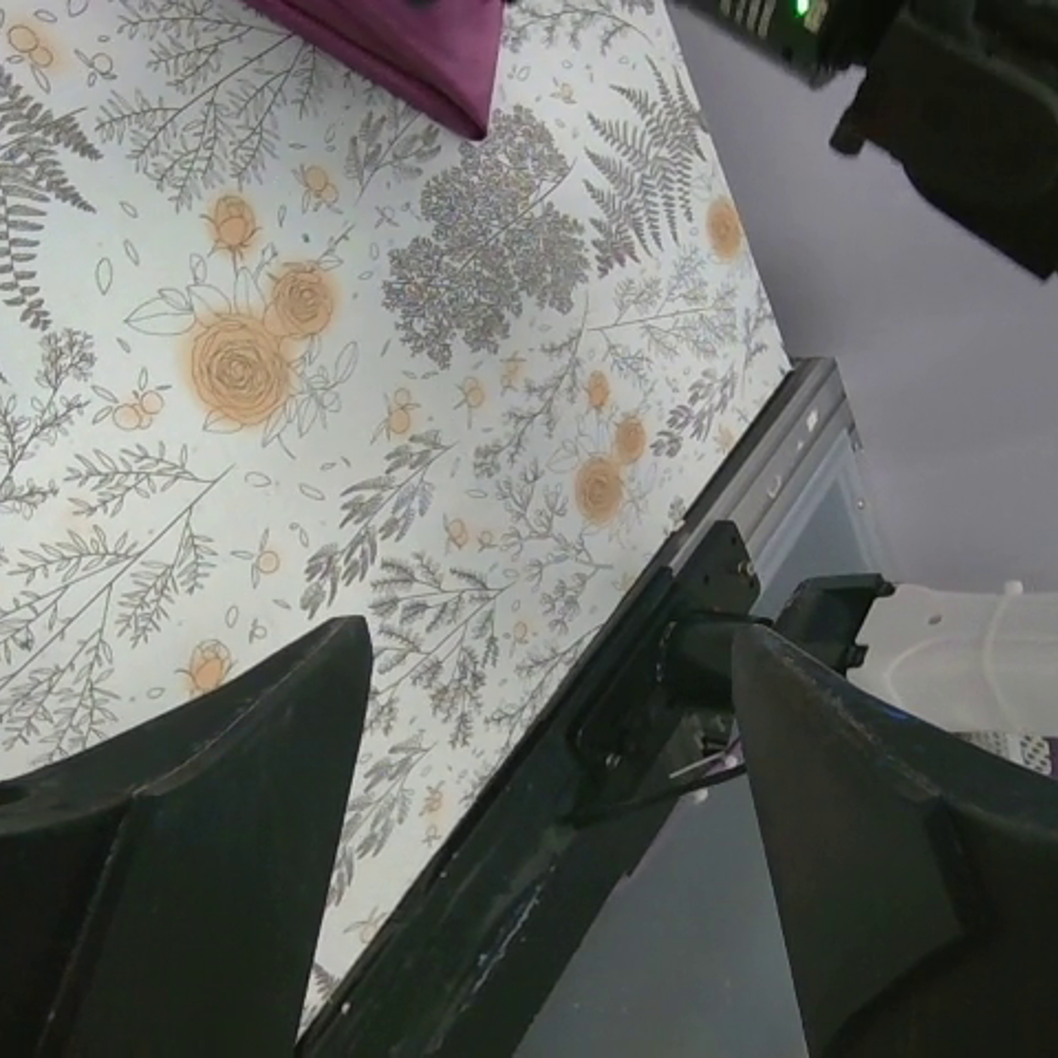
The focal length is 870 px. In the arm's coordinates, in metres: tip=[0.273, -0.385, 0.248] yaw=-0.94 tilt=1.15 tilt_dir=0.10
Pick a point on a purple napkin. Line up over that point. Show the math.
Purple napkin: at (428, 54)
Spot straight below the gripper: (78, 600)
Offset right in the image: about 0.122 m
Offset up in the image: about 0.233 m
Image right, in the arm's axes = (cos(yaw), sin(yaw)) = (cos(-0.94), sin(-0.94)) = (0.590, -0.808)
Image up, in the arm's axes = (-sin(yaw), cos(yaw)) = (0.808, 0.590)
Move = offset right * image right + offset up * image up = 0.122 * (0.590, -0.808) + 0.233 * (0.808, 0.590) = (0.260, 0.039) m
Goal = tip + move = (0.273, -0.385) + (0.260, 0.039) = (0.533, -0.346) m
Distance to move = sqrt(0.260^2 + 0.039^2) = 0.263 m
Lined up before moving (within 0.02 m)? 0.263 >= 0.02, so no
